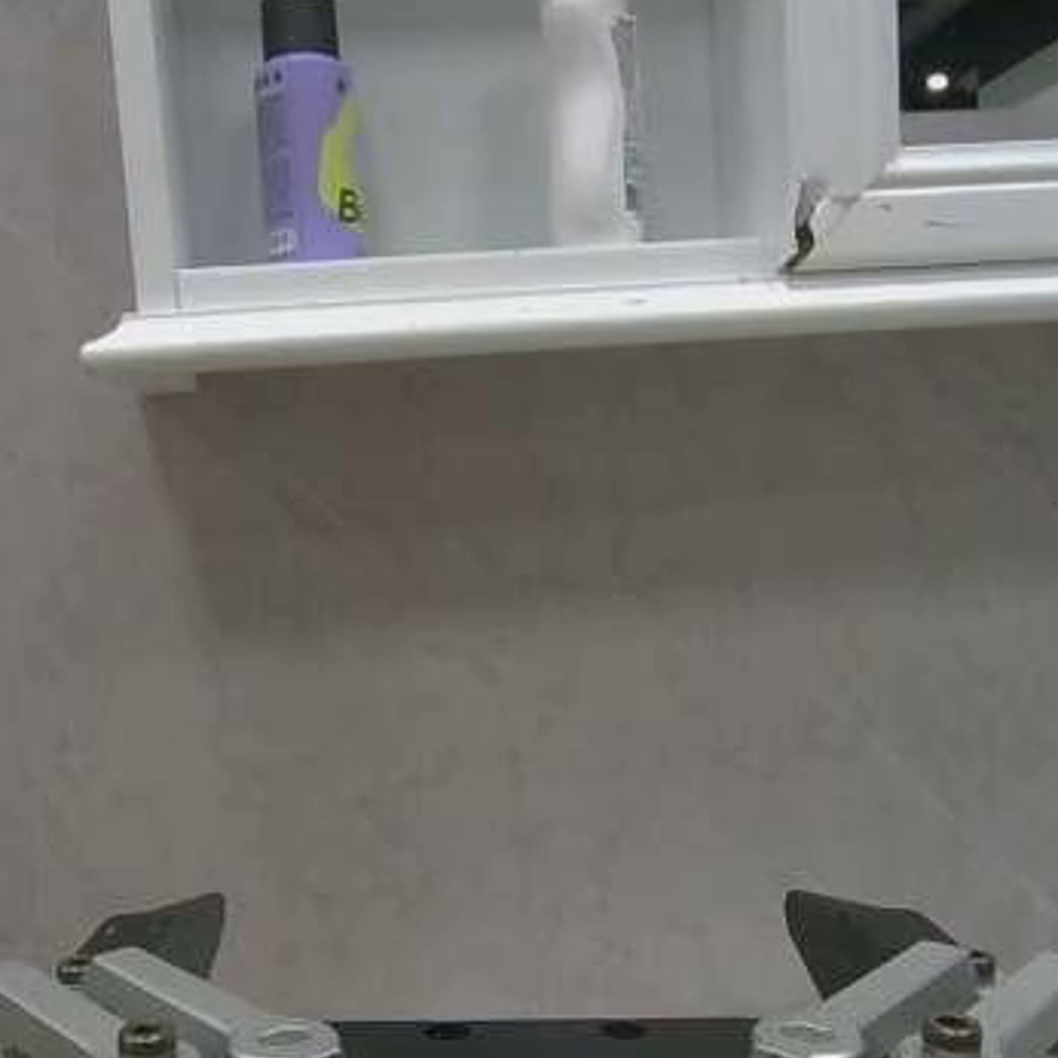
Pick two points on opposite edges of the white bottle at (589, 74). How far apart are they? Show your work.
Real span ~ 3.5 cm
Opposite edges: (548, 76), (631, 72)
Apparent span = sqrt((631 - 548)**2 + (76 - 72)**2) = 83 px
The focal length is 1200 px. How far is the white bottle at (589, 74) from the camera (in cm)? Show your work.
Distance = focal length * real span / apparent span = 1200 * 3.5 / 83 = 50.6 cm
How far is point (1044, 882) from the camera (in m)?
0.662
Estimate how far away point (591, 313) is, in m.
0.483
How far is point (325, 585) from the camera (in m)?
0.610
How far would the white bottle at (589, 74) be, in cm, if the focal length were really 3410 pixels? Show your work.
Distance = focal length * real span / apparent span = 3410 * 3.5 / 83 = 143.8 cm
